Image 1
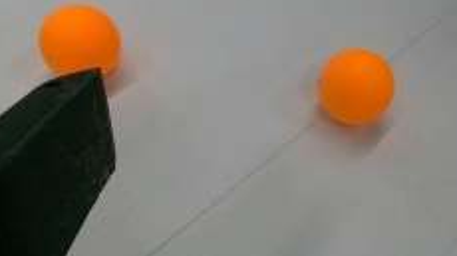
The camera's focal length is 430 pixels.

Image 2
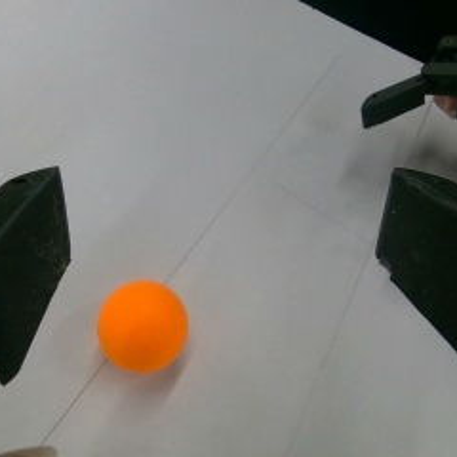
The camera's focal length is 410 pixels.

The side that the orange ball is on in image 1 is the right.
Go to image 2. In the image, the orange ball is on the left.
